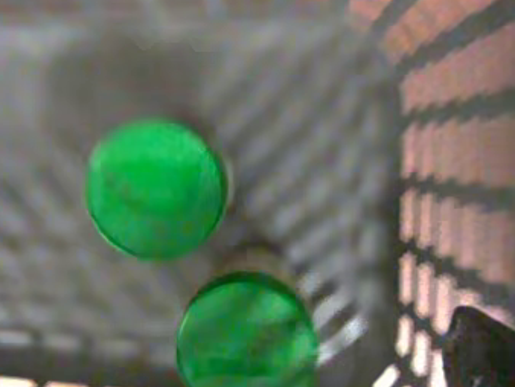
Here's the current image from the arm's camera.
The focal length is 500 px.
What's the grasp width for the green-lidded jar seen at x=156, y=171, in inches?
2.6 in
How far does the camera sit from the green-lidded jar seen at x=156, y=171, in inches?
8.9 in
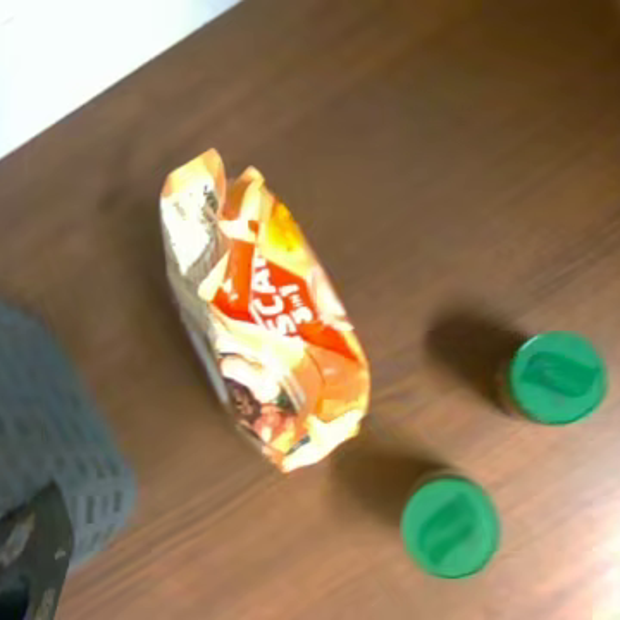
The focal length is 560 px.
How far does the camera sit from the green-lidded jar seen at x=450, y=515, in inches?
14.8 in
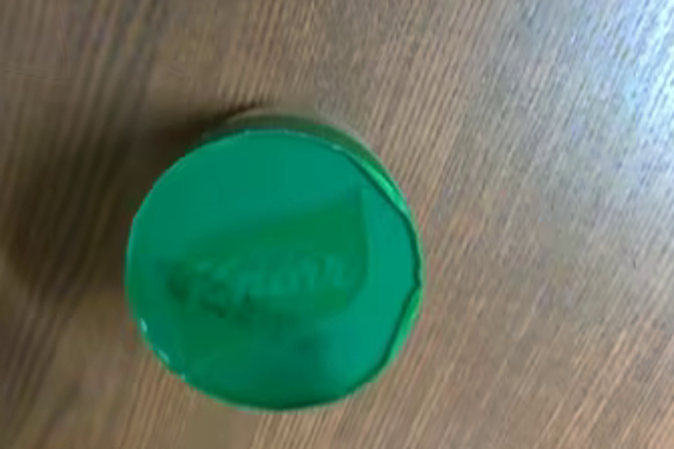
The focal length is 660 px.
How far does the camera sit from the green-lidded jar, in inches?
5.5 in
